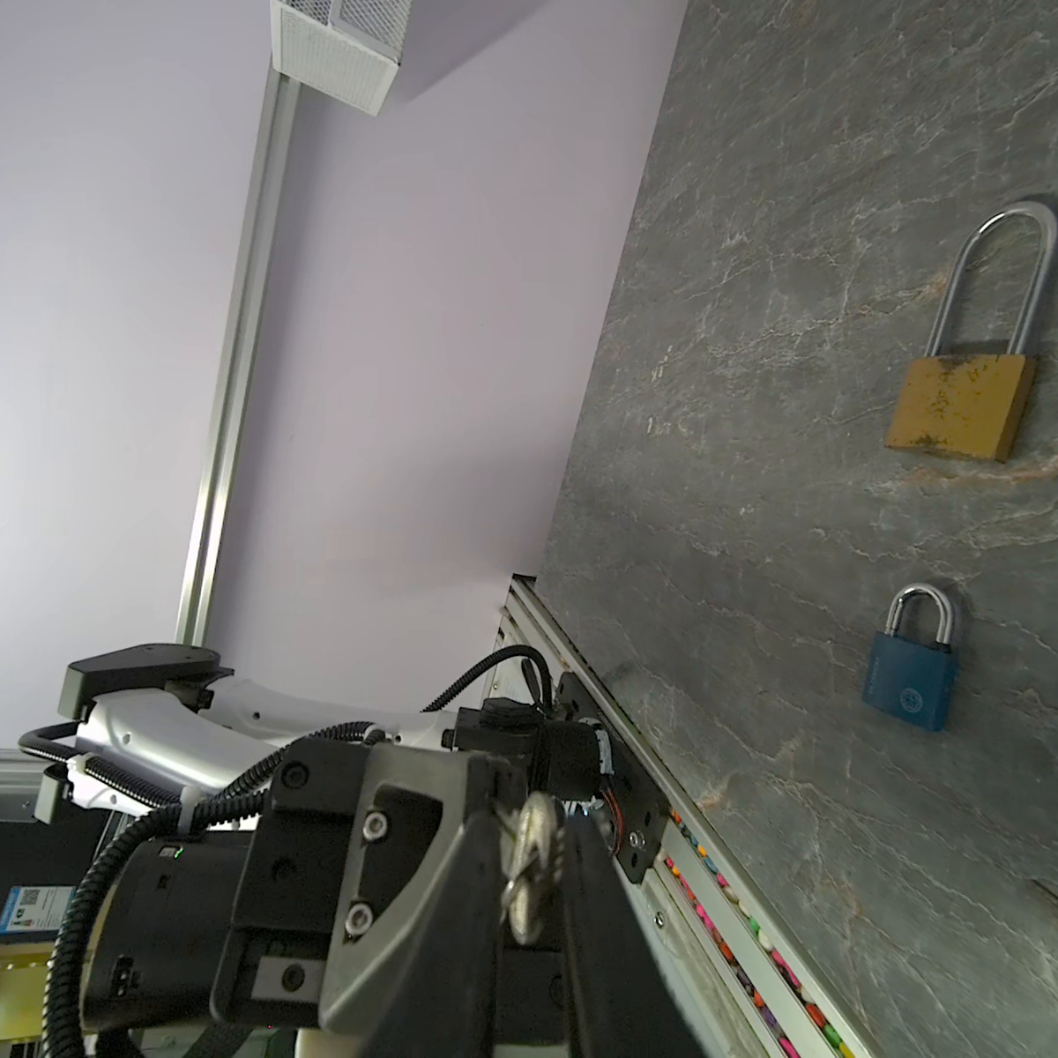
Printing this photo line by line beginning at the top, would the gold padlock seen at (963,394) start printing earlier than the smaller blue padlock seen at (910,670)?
yes
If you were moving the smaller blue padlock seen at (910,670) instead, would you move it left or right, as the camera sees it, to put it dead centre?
left
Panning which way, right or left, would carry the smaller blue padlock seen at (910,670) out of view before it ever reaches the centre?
left
